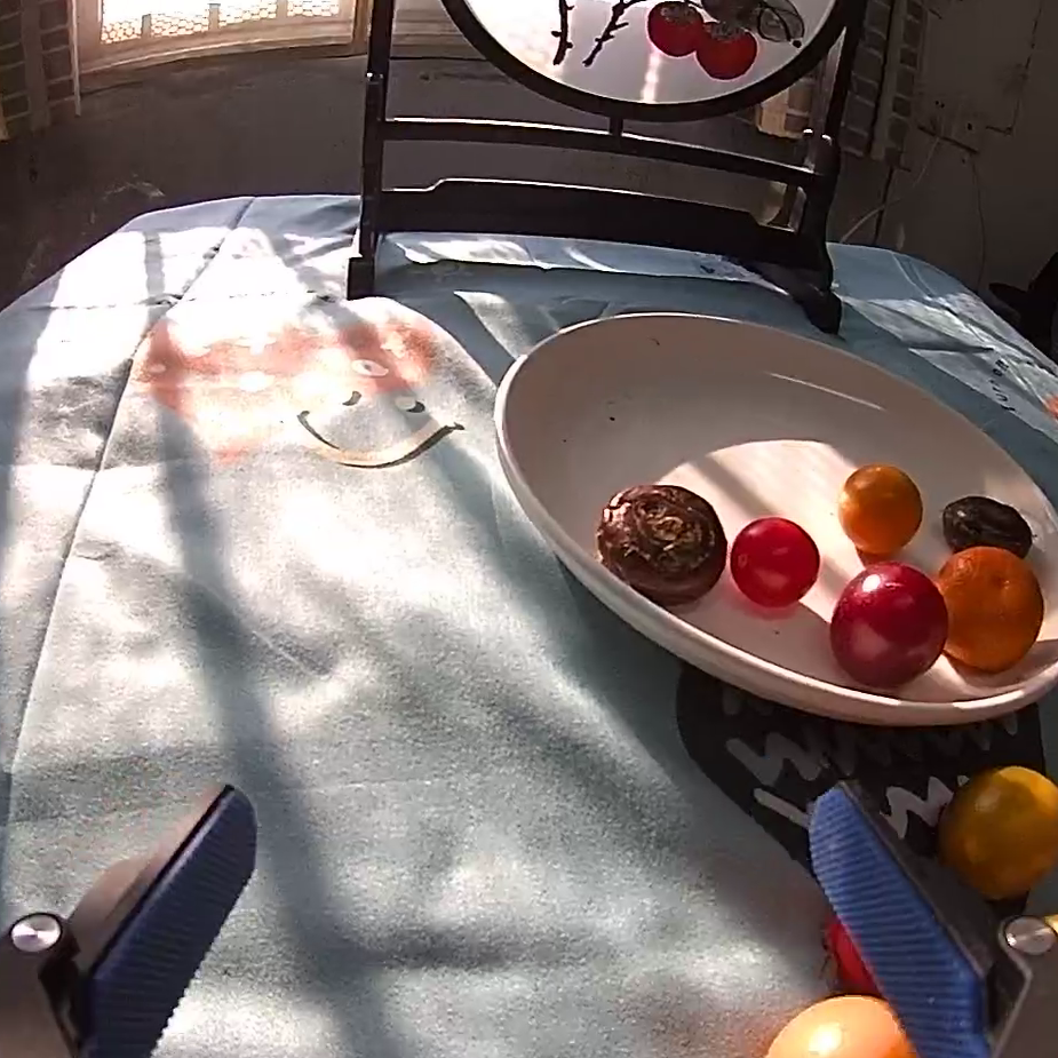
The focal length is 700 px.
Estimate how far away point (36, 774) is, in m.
0.16
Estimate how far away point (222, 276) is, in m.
0.42
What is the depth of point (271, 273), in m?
0.43
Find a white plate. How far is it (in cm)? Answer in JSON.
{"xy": [750, 418], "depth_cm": 33.1}
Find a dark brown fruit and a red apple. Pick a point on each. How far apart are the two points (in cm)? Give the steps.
Dark brown fruit: pixel (661, 541), depth ≈ 21.8 cm
Red apple: pixel (890, 619), depth ≈ 19.3 cm
Offset across the image ≈ 7.2 cm
Depth offset = 21.8 - 19.3 = 2.5 cm
Total distance = sqrt(offset across the image^2 + depth offset^2) = sqrt(7.2^2 + 2.5^2) = 7.6 cm
